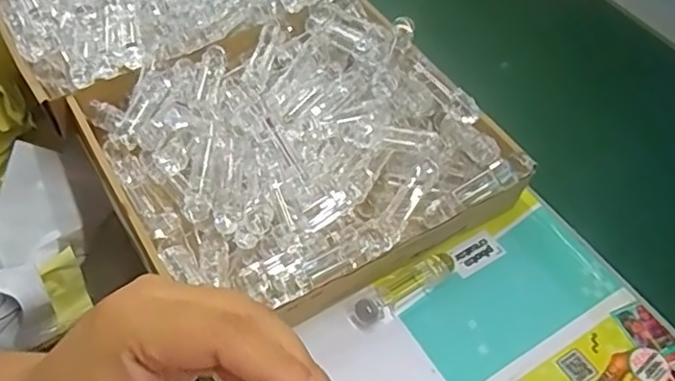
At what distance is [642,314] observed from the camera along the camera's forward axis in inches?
20.61

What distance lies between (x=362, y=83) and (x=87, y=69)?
25.2cm

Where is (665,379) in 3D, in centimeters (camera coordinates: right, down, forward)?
(25.0, 14.4, 49.3)

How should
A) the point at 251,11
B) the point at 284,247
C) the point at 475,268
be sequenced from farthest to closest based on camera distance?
the point at 251,11 > the point at 475,268 > the point at 284,247

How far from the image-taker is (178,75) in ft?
1.80

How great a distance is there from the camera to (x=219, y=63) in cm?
57.3

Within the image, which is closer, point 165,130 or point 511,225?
point 165,130

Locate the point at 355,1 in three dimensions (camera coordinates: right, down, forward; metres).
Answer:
(0.018, -0.193, 0.638)

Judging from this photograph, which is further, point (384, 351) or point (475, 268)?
point (475, 268)

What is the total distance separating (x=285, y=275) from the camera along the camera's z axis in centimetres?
45.9

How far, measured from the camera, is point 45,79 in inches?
22.28

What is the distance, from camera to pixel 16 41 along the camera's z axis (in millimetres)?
559

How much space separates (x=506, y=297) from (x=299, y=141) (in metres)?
0.21

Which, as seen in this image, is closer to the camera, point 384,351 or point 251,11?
point 384,351

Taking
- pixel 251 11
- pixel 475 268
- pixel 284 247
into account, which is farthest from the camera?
pixel 251 11

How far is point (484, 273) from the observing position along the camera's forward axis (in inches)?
21.02

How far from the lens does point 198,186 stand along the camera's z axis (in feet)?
1.59

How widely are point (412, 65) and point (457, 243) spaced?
17.2 centimetres

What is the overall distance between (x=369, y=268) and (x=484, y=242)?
124mm

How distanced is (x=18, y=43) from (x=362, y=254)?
0.38 metres

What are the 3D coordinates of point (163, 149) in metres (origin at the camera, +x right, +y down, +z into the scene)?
(-0.145, -0.035, 0.509)

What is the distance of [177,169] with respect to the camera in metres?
0.51

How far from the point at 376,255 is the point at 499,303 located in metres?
0.12
